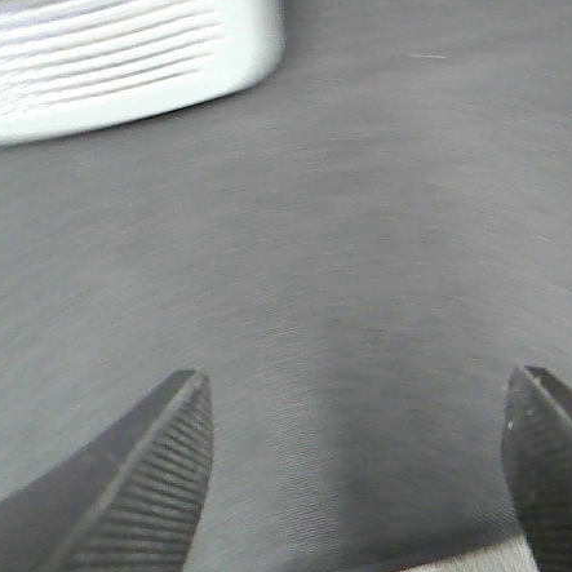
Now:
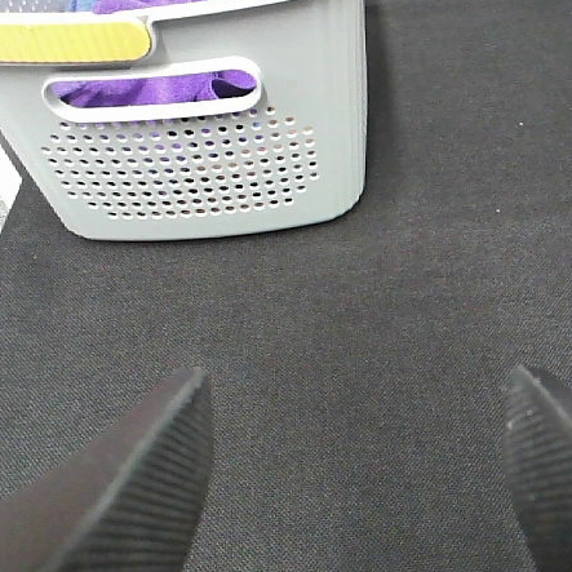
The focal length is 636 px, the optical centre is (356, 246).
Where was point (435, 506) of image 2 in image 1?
[395, 393]
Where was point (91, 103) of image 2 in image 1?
out of view
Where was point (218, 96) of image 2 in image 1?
out of view
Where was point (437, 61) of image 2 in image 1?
out of view
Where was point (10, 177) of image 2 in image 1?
out of view
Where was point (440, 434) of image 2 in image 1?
[394, 318]
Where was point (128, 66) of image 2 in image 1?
out of view
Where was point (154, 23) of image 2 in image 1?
out of view
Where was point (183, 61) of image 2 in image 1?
out of view
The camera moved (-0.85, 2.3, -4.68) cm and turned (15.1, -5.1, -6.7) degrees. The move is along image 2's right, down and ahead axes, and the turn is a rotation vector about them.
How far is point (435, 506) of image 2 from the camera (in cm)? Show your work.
Match in image 1: (395, 393)
Lens distortion: small
Without the rotation = (395, 393) rotated by (-15.1, 5.1, 6.7) degrees = (430, 596)
Shift in y = 596 − 506 = 90 px
Pixels from centre = 596 − 246 = 350 px
Depth = (focal length × move down − pixels from centre × move ahead) / shift = (636 × 2.3 − 350 × (-4.68)) / 90 = (1462.8 − (-1638)) / 90 = 3100.8 / 90 = 34.5 cm
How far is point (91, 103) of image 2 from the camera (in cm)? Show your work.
Match in image 1: out of view, so can't triangulate
Depth ≈ 42.7 cm
